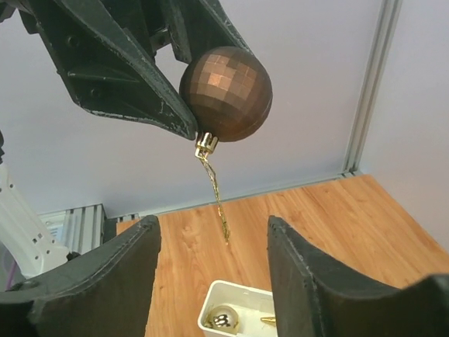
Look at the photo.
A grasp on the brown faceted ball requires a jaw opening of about 41 mm.
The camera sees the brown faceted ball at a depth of 152 mm.
